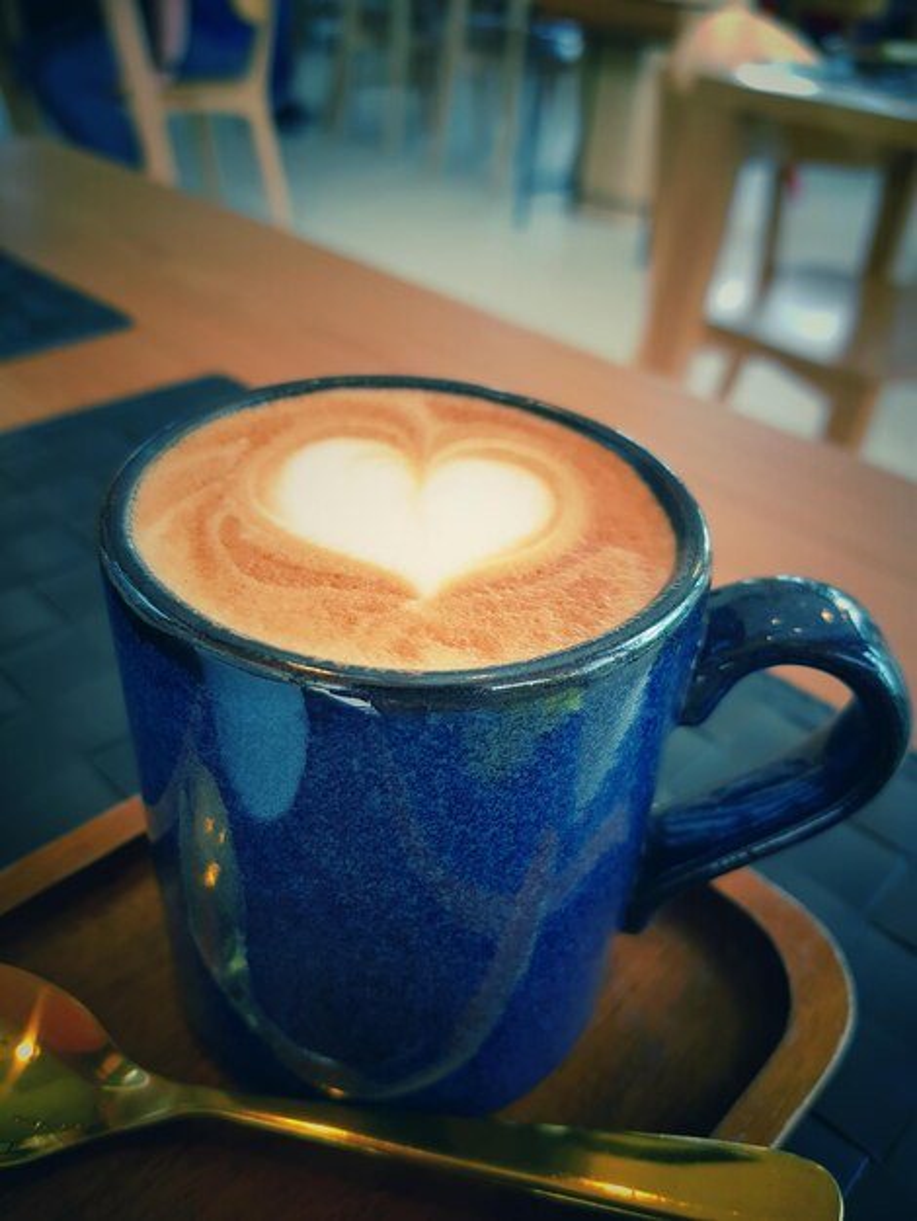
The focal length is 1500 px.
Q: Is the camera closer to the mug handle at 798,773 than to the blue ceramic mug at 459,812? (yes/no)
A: no
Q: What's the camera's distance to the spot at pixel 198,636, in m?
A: 0.195 m
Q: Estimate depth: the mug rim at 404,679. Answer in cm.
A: 18.9 cm
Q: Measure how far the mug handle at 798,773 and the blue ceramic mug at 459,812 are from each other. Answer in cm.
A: 7.0 cm
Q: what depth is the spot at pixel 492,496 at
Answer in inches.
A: 9.9 in
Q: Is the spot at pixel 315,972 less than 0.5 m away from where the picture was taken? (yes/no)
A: yes
